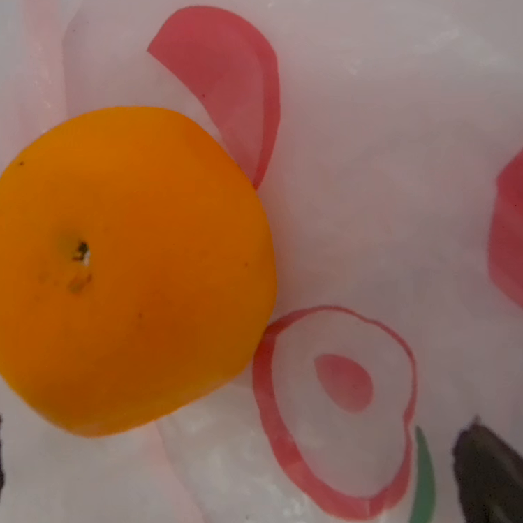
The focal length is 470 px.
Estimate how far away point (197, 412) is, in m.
0.139
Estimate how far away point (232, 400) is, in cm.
13.5
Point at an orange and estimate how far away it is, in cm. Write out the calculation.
Position in the image: (121, 268)
Opposite edges: (49, 131), (188, 402)
Apparent size = sqrt((188 - 49)^2 + (402 - 131)^2) = 305 px
Actual size: about 7.1 cm
Depth = focal length * actual size / apparent size = 470 * 7.1 / 305 = 10.9 cm
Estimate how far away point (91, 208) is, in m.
0.109
